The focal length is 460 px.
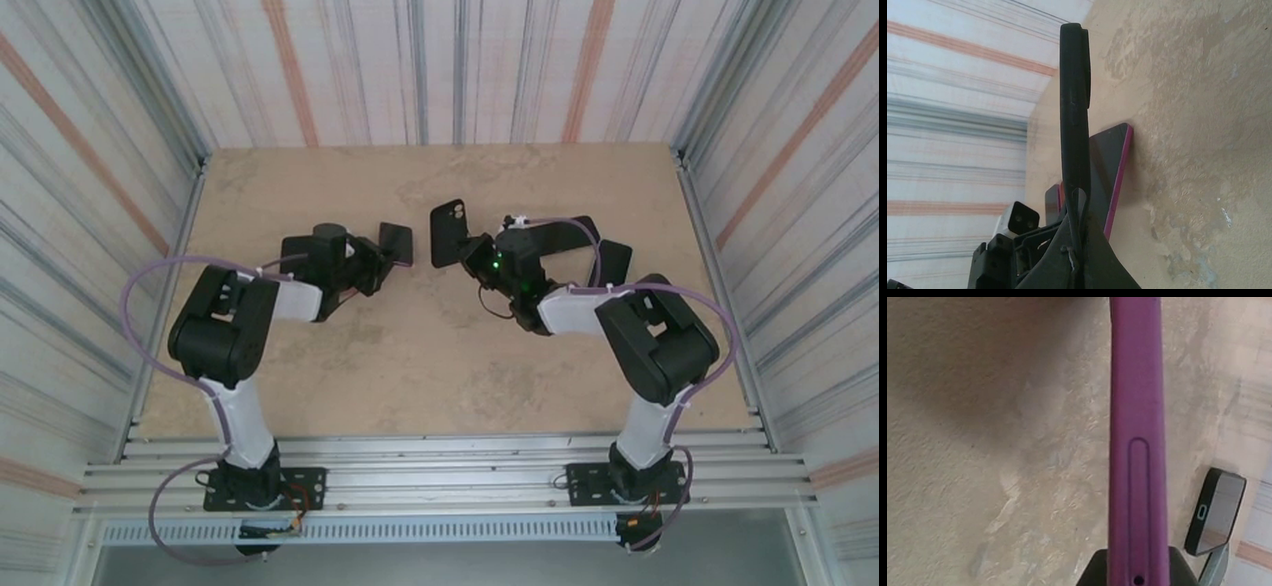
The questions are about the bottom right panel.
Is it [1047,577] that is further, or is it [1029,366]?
[1047,577]

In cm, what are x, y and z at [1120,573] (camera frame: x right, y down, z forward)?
(0.6, 1.8, 6.5)

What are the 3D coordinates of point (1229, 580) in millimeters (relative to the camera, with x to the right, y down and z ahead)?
(243, 224, 739)

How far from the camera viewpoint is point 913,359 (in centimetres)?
10.0

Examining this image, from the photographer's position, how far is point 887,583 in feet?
0.376

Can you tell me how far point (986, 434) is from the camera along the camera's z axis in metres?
0.127

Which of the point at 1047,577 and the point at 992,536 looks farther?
the point at 1047,577

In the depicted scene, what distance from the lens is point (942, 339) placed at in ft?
0.342

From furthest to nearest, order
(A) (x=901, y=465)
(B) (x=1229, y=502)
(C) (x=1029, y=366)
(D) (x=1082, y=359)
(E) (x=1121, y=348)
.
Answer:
(B) (x=1229, y=502), (D) (x=1082, y=359), (C) (x=1029, y=366), (A) (x=901, y=465), (E) (x=1121, y=348)

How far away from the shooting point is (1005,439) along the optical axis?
13.4cm

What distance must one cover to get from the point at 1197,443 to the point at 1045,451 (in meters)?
0.186

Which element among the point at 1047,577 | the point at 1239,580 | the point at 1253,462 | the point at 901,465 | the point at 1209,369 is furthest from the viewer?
the point at 1239,580

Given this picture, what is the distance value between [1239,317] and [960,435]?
257 millimetres

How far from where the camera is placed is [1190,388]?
0.872ft

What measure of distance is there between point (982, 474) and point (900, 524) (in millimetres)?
26

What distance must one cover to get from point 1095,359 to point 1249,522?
673 mm

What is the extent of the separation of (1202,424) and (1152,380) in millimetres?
253

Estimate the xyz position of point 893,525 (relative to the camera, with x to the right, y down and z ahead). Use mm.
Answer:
(-41, 19, 110)

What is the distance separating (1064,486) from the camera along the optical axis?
173 mm

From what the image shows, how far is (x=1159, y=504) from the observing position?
0.067 m

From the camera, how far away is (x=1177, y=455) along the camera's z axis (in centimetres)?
28.5

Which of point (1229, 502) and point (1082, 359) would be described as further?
point (1229, 502)

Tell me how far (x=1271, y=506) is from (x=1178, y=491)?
20.10 inches
